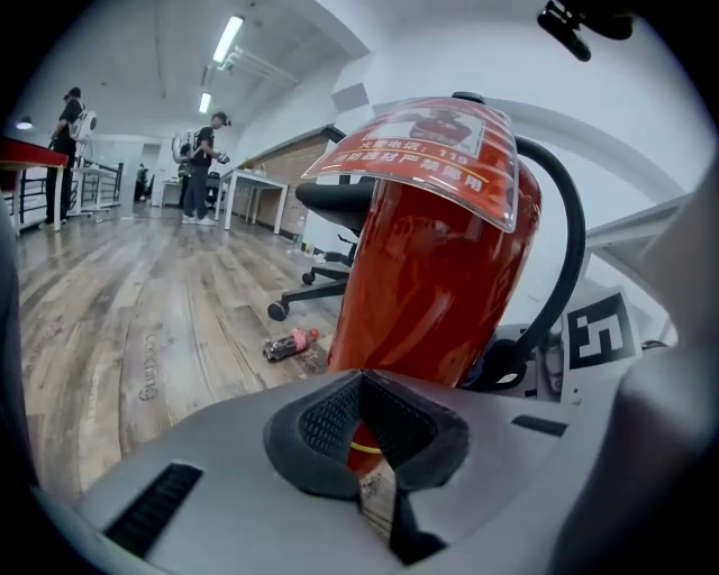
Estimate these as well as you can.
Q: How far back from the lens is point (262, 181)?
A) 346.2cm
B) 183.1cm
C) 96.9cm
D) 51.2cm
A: B
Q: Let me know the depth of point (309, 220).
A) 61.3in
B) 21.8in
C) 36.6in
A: A
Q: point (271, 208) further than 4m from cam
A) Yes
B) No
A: B
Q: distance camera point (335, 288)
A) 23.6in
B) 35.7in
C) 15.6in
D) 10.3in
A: A
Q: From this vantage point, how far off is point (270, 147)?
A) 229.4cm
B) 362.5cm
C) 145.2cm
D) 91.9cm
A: A
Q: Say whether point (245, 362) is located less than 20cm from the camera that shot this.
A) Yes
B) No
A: B
